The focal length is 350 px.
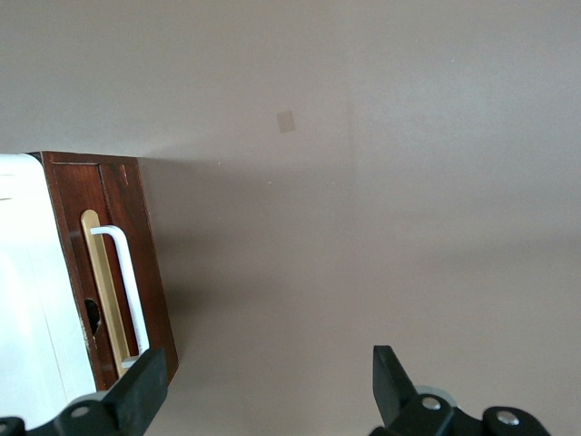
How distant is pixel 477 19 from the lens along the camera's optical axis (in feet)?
1.660

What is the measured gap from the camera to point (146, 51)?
0.509 metres

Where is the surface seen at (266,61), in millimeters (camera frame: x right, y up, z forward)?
(-39, 236, 513)

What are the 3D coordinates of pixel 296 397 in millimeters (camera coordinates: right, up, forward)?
(6, -303, 608)

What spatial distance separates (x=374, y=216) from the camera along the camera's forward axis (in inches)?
21.85

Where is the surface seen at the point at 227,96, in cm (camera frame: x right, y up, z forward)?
(-9.8, 18.7, 52.1)

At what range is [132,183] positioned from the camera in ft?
1.662

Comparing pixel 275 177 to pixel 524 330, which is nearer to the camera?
pixel 275 177

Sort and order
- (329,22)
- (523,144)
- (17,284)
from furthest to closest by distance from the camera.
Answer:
1. (523,144)
2. (329,22)
3. (17,284)

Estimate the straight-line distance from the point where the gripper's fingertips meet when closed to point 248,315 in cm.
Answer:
43.4

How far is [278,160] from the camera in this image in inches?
21.18

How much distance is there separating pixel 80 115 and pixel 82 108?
1.1cm

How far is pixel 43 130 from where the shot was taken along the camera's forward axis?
0.526 m

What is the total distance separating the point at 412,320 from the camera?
0.585 m

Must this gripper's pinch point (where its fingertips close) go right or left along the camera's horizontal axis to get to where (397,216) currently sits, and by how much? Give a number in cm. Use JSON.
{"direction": "right", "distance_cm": 17.6}

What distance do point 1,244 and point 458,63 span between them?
588 millimetres

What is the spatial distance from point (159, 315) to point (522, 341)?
59.9 centimetres

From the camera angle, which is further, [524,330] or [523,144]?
[524,330]

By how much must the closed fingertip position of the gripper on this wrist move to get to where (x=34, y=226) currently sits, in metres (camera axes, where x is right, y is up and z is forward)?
(-0.219, 0.049, 0.148)

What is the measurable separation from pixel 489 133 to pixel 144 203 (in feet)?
1.766

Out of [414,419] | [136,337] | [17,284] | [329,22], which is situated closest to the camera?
[414,419]

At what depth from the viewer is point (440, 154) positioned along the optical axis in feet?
1.769

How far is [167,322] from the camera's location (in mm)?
555

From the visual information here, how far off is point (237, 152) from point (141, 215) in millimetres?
171

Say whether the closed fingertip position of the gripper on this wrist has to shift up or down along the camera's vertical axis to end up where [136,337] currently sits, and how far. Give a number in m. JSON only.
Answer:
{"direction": "down", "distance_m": 0.090}

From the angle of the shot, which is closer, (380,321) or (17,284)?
(17,284)

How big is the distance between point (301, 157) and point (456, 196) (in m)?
0.250
